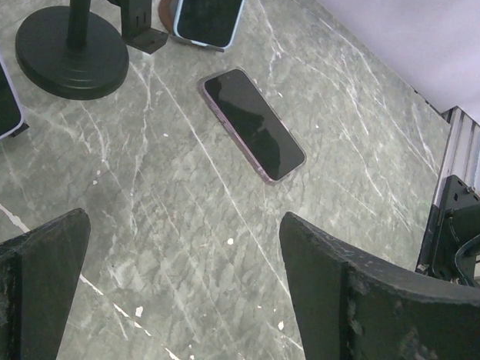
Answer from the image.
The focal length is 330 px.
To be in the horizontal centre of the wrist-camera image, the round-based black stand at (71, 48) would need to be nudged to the right.
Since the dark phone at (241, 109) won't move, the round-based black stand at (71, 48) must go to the right in the image to meet it.
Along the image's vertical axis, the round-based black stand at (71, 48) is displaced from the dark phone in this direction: up.
